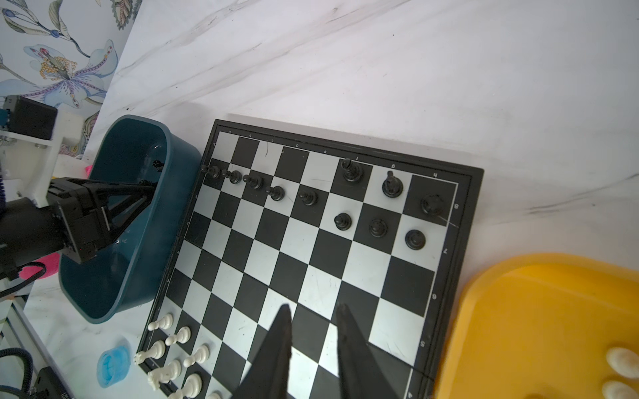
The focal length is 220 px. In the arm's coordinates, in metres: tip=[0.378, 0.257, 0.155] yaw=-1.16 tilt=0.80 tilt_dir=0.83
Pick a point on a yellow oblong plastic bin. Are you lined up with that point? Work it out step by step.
Yellow oblong plastic bin: at (549, 309)
Spot straight below the gripper: (360, 279)
Offset right in the picture ≈ 0.135 m
Offset up in the picture ≈ -0.016 m
Picture right, in the arm's axes = (cos(yaw), sin(yaw)) = (cos(-1.16), sin(-1.16)) = (0.399, -0.917)
Picture up, in the arm's axes = (-sin(yaw), cos(yaw)) = (0.917, 0.399)
Move = offset right × picture right + offset up × picture up = 0.135 × (0.399, -0.917) + (-0.016) × (0.917, 0.399) = (0.039, -0.130) m
New position = tip + move = (0.378, 0.257) + (0.039, -0.130) = (0.417, 0.127) m
Length of the move = √(0.039² + (-0.130)²) = 0.136 m
Lined up (within 0.02 m)? 0.136 ≥ 0.02, so no
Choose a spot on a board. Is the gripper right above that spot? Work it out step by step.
Board: at (260, 254)
Spot straight below the gripper: (360, 279)
Offset right in the picture ≈ -0.108 m
Offset up in the picture ≈ 0.021 m
Picture right, in the arm's axes = (cos(yaw), sin(yaw)) = (cos(-1.16), sin(-1.16)) = (0.399, -0.917)
Picture up, in the arm's axes = (-sin(yaw), cos(yaw)) = (0.917, 0.399)
Move = offset right × picture right + offset up × picture up = -0.108 × (0.399, -0.917) + 0.021 × (0.917, 0.399) = (-0.024, 0.107) m
New position = tip + move = (0.378, 0.257) + (-0.024, 0.107) = (0.354, 0.364) m
Length of the move = √((-0.024)² + 0.107²) = 0.110 m
Lined up (within 0.02 m)? 0.110 ≥ 0.02, so no
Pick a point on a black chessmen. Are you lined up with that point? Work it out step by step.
Black chessmen: at (391, 186)
Spot straight below the gripper: (360, 279)
Offset right in the picture ≈ 0.035 m
Offset up in the picture ≈ 0.073 m
Picture right, in the arm's axes = (cos(yaw), sin(yaw)) = (cos(-1.16), sin(-1.16)) = (0.399, -0.917)
Picture up, in the arm's axes = (-sin(yaw), cos(yaw)) = (0.917, 0.399)
Move = offset right × picture right + offset up × picture up = 0.035 × (0.399, -0.917) + 0.073 × (0.917, 0.399) = (0.081, -0.003) m
New position = tip + move = (0.378, 0.257) + (0.081, -0.003) = (0.459, 0.254) m
Length of the move = √(0.081² + (-0.003)²) = 0.081 m
Lined up (within 0.02 m)? 0.081 ≥ 0.02, so no
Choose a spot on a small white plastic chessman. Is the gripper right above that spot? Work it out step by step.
Small white plastic chessman: at (183, 335)
Spot straight below the gripper: (360, 279)
Offset right in the picture ≈ -0.207 m
Offset up in the picture ≈ -0.066 m
Picture right, in the arm's axes = (cos(yaw), sin(yaw)) = (cos(-1.16), sin(-1.16)) = (0.399, -0.917)
Picture up, in the arm's axes = (-sin(yaw), cos(yaw)) = (0.917, 0.399)
Move = offset right × picture right + offset up × picture up = -0.207 × (0.399, -0.917) + (-0.066) × (0.917, 0.399) = (-0.143, 0.163) m
New position = tip + move = (0.378, 0.257) + (-0.143, 0.163) = (0.235, 0.420) m
Length of the move = √((-0.143)² + 0.163²) = 0.217 m
Lined up (within 0.02 m)? 0.217 ≥ 0.02, so no
